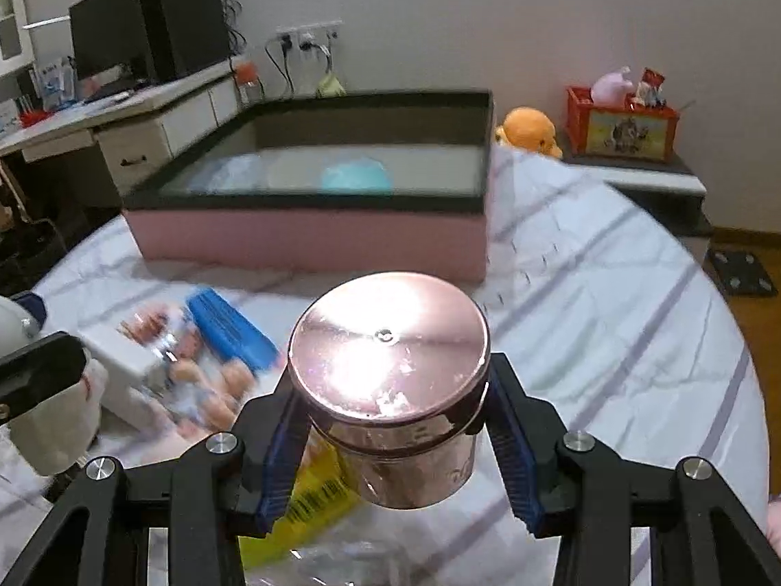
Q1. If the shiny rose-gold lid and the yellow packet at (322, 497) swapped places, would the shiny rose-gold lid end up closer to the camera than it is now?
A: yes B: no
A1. B: no

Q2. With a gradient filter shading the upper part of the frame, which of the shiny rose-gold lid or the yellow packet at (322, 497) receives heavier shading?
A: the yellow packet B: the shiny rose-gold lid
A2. B: the shiny rose-gold lid

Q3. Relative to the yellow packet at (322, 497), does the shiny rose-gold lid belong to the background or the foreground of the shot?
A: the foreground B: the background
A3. A: the foreground

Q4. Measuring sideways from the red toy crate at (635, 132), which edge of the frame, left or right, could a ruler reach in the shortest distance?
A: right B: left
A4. A: right

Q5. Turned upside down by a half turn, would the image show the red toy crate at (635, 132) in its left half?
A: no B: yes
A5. B: yes

